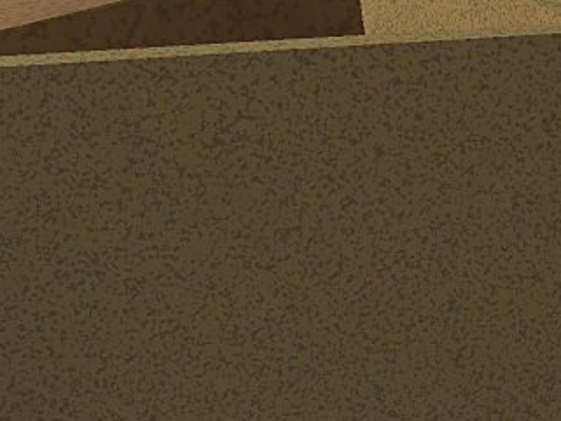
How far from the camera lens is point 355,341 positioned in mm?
393

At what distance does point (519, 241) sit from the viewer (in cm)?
39.6

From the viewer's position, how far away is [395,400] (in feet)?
1.323

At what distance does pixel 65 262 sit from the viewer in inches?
14.29

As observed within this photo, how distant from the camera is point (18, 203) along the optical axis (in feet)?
1.163

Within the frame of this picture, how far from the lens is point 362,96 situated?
369mm

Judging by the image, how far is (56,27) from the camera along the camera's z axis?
1.460 ft
